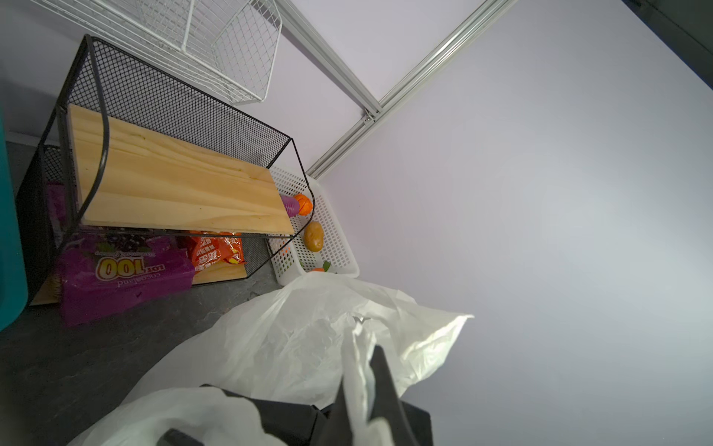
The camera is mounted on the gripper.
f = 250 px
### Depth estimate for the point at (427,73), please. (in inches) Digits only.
27.9

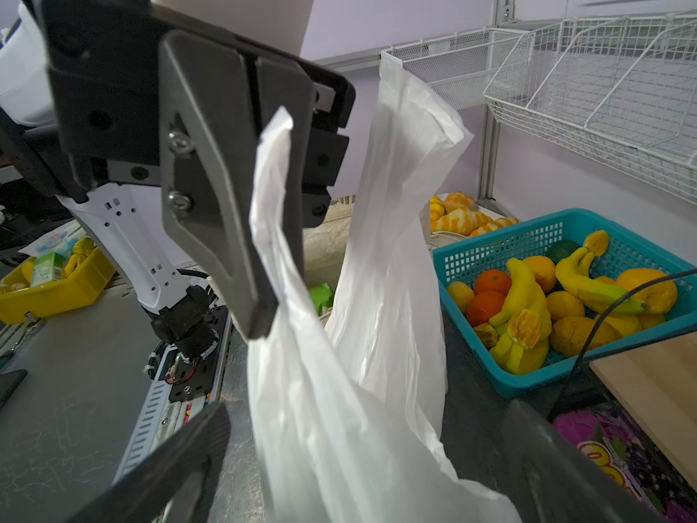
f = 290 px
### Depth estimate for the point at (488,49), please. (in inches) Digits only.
24.9

